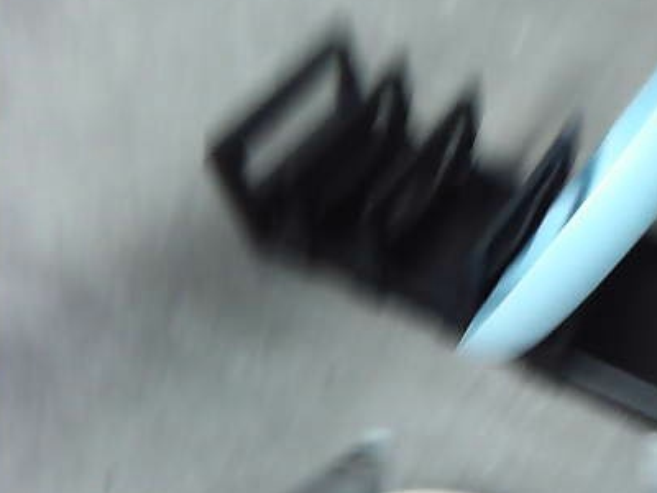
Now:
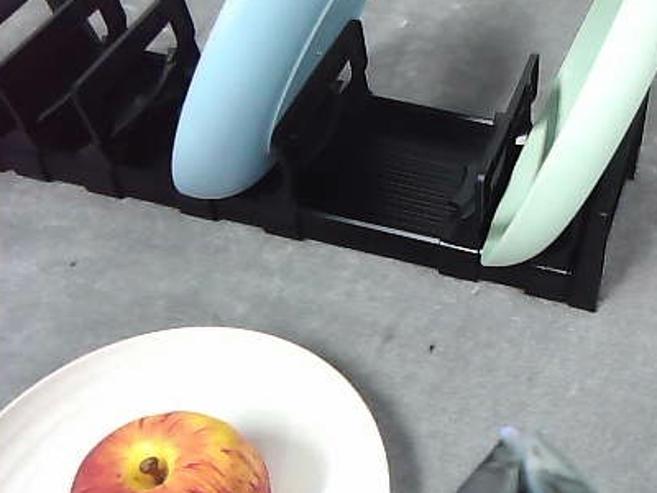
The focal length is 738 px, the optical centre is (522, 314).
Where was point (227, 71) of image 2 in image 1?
[557, 283]
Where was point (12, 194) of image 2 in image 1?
[274, 288]
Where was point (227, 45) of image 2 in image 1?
[566, 260]
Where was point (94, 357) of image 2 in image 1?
out of view
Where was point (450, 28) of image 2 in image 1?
out of view
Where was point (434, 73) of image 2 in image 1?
out of view
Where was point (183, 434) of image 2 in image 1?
out of view
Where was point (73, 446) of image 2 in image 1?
out of view
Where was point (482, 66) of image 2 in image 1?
out of view
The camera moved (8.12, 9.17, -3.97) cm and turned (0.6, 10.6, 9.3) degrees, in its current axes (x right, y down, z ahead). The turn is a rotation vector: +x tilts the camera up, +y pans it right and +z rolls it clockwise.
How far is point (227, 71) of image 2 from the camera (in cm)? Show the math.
Same point in image 1: (557, 283)
Lens distortion: small
Corrected for the turn = (557, 283) rotated by (-0.6, -10.6, -9.3) degrees = (415, 296)
Parallax in y = 296 - 71 = 225 px
Pixels from centre = 296 - 314 = -18 px
Depth = (focal length · move down - pixels from centre · move ahead) / parallax = (738 · 9.17 - (-18) · (-3.97)) / 225 = (6767.46 - 71.46) / 225 = 6696 / 225 = 29.8 cm
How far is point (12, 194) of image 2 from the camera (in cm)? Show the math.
Same point in image 1: (274, 288)
Lens distortion: small
Corrected for the turn = (274, 288) rotated by (-0.6, -10.6, -9.3) degrees = (110, 349)
Parallax in y = 349 - 194 = 155 px
Pixels from centre = 349 - 314 = 35 px
Depth = (focal length · move down - pixels from centre · move ahead) / parallax = (738 · 9.17 - 35 · (-3.97)) / 155 = (6767.46 - (-138.95)) / 155 = 6906.41 / 155 = 44.6 cm
